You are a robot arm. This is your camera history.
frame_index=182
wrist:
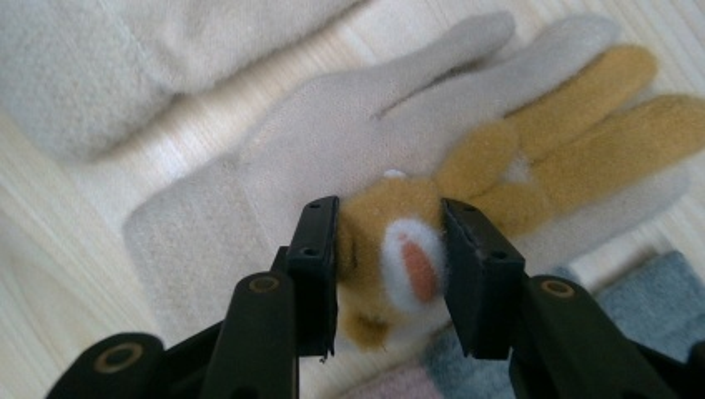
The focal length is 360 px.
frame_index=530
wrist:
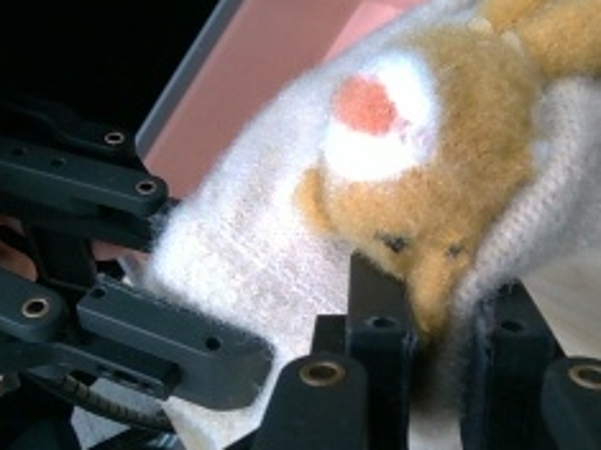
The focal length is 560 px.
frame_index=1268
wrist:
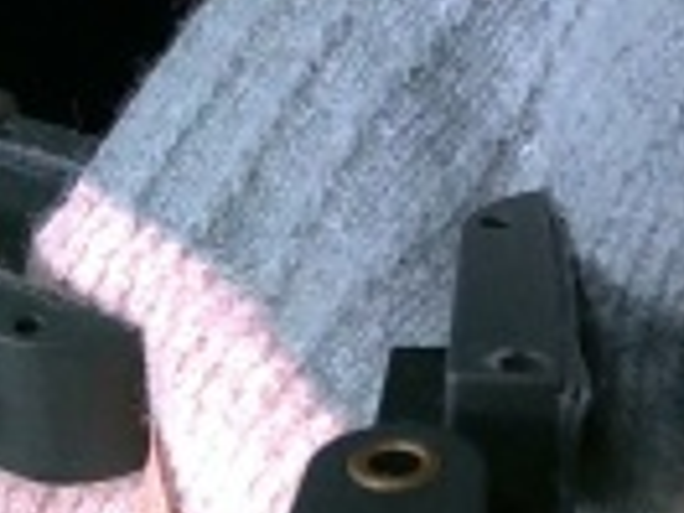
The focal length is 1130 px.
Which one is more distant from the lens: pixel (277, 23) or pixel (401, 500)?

pixel (277, 23)

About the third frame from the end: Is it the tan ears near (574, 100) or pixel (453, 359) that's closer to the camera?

tan ears near (574, 100)

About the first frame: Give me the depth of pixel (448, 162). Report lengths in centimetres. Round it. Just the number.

9

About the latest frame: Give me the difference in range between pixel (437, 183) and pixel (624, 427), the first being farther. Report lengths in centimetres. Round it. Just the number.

2

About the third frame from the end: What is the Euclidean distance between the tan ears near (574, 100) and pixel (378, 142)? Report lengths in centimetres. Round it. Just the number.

5

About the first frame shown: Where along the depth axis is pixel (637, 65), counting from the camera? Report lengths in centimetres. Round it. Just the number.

10

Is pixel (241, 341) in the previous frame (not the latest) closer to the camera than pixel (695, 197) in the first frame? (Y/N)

Y

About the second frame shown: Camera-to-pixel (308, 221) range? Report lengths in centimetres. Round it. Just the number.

10

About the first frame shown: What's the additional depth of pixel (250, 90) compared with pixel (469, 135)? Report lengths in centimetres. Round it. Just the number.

5

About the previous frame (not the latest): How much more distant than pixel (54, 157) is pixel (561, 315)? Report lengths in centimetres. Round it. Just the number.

9

